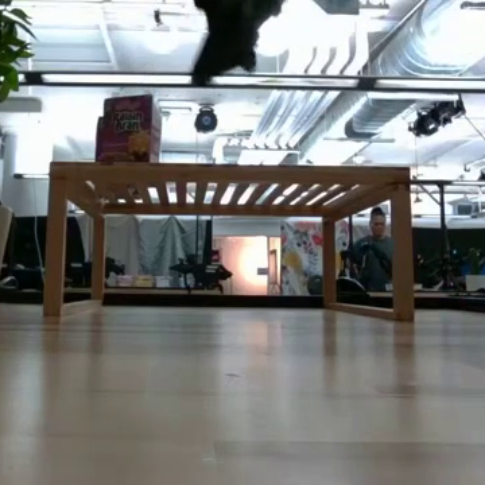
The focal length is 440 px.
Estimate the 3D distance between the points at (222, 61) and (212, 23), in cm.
5.4
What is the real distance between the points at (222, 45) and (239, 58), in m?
0.047
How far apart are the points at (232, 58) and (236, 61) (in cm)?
0.7
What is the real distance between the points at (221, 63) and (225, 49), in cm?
4.3
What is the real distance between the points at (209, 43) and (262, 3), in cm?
8.1
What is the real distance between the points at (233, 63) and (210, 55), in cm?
4.9
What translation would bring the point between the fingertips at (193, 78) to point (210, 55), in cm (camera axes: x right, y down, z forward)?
2.2, -2.0, -2.6
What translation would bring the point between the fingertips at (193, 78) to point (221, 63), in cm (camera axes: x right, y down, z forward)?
3.8, -2.3, 0.7
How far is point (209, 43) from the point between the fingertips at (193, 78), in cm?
4.8
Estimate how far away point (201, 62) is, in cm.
56.8
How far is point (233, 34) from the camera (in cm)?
54.2
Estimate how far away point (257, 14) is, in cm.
55.6
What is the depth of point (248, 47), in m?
0.631
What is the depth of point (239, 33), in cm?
53.4
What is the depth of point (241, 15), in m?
0.504
